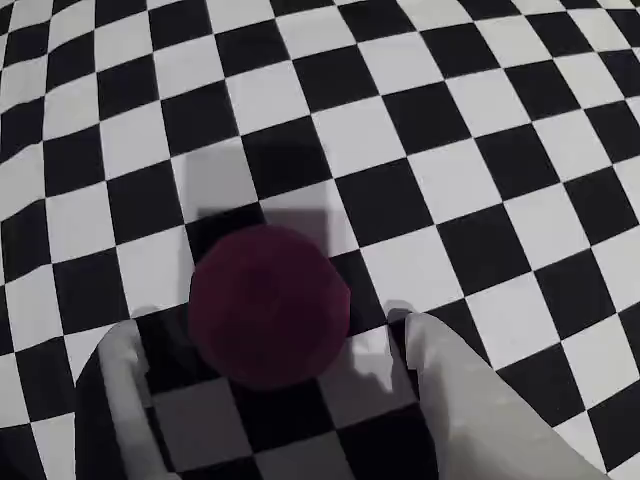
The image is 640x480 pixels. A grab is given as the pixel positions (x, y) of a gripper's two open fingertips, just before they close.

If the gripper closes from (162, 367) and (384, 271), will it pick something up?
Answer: Yes

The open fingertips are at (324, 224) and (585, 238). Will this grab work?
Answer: No

